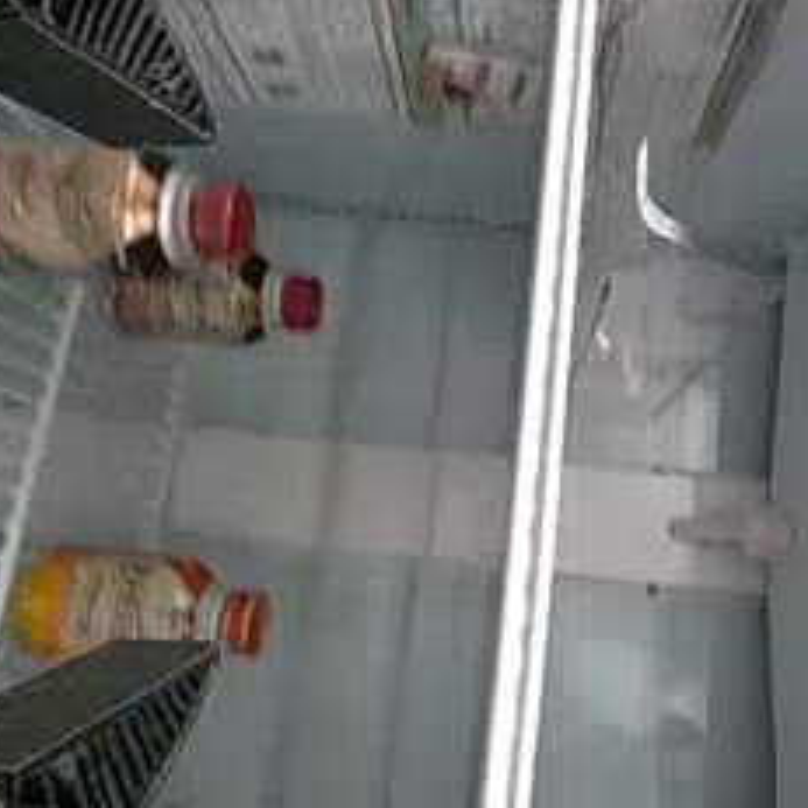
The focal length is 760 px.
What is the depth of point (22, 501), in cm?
40.9
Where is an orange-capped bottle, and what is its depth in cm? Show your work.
Pixel: (99, 592)
Endpoints: (15, 601), (267, 601)
Size in the image = 267 - 15 = 252 px
True size: about 13.6 cm
Depth = focal length * true size / size in the image = 760 * 13.6 / 252 = 41.0 cm
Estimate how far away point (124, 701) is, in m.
0.145
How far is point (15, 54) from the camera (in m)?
0.133
